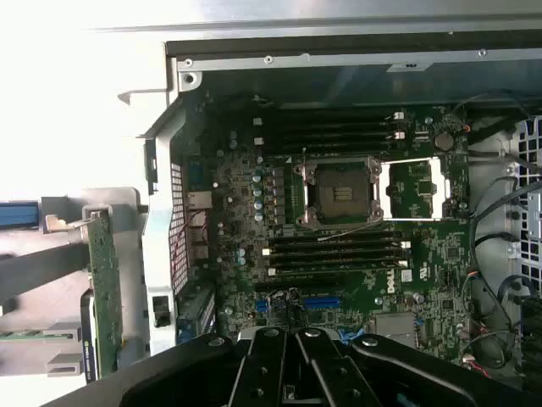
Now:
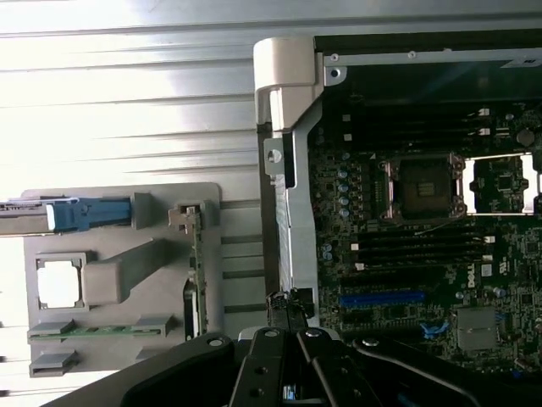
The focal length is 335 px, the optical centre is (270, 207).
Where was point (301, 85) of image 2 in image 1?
[154, 91]
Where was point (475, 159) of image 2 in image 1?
[390, 163]
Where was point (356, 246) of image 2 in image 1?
[267, 251]
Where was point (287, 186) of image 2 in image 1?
[151, 193]
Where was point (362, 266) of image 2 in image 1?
[273, 271]
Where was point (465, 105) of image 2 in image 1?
[384, 108]
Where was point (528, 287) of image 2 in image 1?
[449, 293]
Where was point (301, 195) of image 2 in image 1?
[161, 202]
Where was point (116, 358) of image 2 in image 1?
[35, 362]
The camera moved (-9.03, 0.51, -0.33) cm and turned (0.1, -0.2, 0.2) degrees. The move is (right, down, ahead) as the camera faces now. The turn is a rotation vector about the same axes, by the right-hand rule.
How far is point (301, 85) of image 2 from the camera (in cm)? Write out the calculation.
Same point in image 1: (154, 91)
Lens distortion: small
Without the rotation = (154, 91) rotated by (-0.1, 0.2, -0.2) degrees = (155, 92)
Shift in x = 155 − 301 = -146 px
Pixels from centre = 155 − 270 = -115 px
Depth = (focal length × move right − pixels from centre × move ahead) ÷ shift = (335 × (-9.03) − (-115) × (-0.33)) ÷ (-146) = (-3025.05 − 37.95) ÷ (-146) = -3063 ÷ (-146) = 21.0 cm
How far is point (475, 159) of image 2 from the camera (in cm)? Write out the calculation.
Same point in image 1: (390, 163)
Lens distortion: small
Without the rotation = (390, 163) rotated by (-0.1, 0.2, -0.2) degrees = (391, 163)
Shift in x = 391 − 475 = -84 px
Pixels from centre = 391 − 270 = 121 px
Depth = (focal length × move right − pixels from centre × move ahead) ÷ shift = (335 × (-9.03) − 121 × (-0.33)) ÷ (-84) = (-3025.05 − (-39.93)) ÷ (-84) = -2985.12 ÷ (-84) = 35.5 cm
